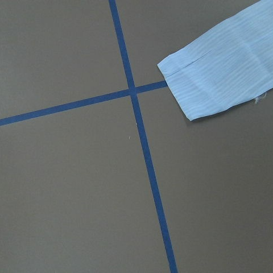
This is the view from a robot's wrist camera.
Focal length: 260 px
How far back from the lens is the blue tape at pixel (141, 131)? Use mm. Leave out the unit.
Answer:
394
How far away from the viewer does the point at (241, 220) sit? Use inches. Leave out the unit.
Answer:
14.9
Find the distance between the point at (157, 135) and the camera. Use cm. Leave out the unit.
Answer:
39.3
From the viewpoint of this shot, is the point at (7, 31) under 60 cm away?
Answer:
Yep.
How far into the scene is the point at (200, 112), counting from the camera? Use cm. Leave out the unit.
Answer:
38.9
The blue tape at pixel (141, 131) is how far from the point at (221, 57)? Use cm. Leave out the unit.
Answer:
16.2
